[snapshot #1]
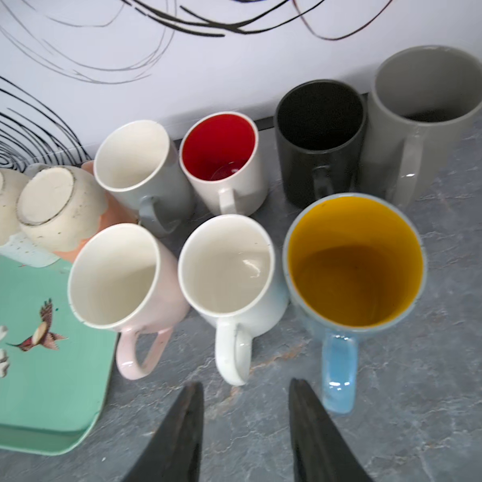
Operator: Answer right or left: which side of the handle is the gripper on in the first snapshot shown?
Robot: left
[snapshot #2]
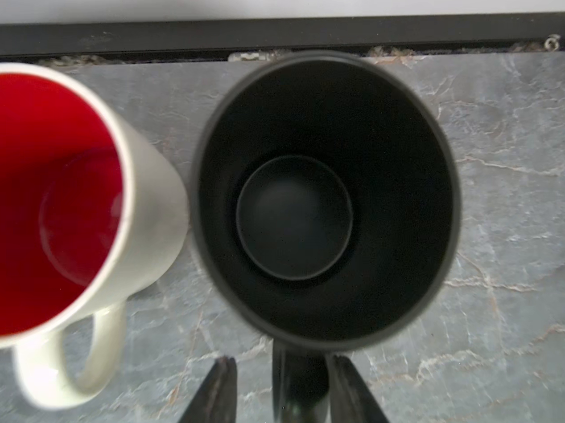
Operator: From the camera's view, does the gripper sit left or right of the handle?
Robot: right
